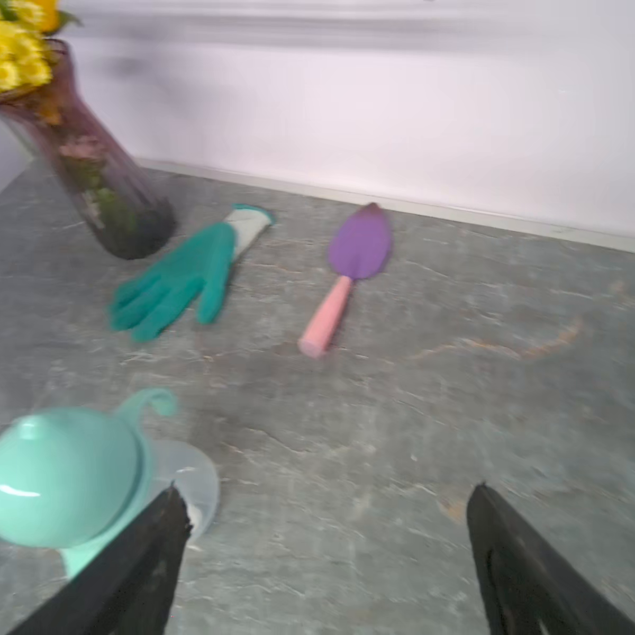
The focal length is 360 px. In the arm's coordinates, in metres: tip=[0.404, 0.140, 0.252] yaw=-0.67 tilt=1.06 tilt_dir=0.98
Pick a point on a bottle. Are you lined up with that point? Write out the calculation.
Bottle: at (62, 479)
Where the gripper would land, going straight down: (364, 547)
Gap right in the image ≈ -0.143 m
Gap up in the image ≈ 0.021 m
Image right, in the arm's axes = (cos(yaw), sin(yaw)) = (cos(-0.67), sin(-0.67)) = (0.784, -0.621)
Image up, in the arm's axes = (-sin(yaw), cos(yaw)) = (0.621, 0.784)
Move = gap right × image right + gap up × image up = -0.143 × (0.784, -0.621) + 0.021 × (0.621, 0.784) = (-0.099, 0.105) m
New position = tip + move = (0.404, 0.140) + (-0.099, 0.105) = (0.305, 0.245) m
Distance to move = √((-0.099)² + 0.105²) = 0.144 m
Lined up (within 0.02 m)? 0.144 ≥ 0.02, so no
